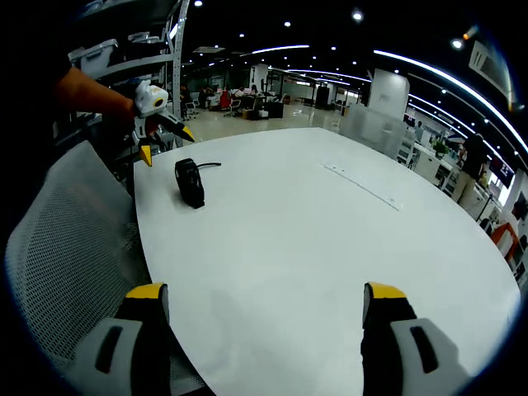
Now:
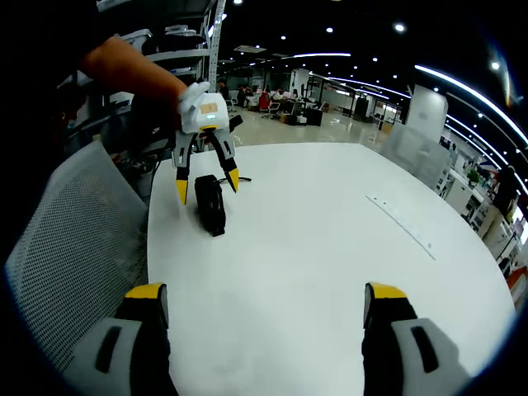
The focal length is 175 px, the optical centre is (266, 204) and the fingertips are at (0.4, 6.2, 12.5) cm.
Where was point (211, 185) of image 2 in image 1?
[189, 165]
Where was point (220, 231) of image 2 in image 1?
[200, 203]
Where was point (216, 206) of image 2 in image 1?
[195, 182]
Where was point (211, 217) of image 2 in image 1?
[192, 192]
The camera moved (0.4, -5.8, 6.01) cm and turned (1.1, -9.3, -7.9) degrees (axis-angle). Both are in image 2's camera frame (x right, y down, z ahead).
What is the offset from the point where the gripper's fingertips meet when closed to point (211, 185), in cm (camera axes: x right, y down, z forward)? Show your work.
In image 1: (189, 165)
Lens distortion: too large to triangulate
Depth by eye ≈ 29.8 cm
Right of the camera ≈ -9.7 cm
Down from the camera ≈ -3.4 cm
Offset = (right, down, depth) - fingertips = (-9.7, -3.4, 29.8) - (0.4, 6.2, 12.5) = (-10.1, -9.6, 17.3) cm
Would the fingertips close on that exact spot? no
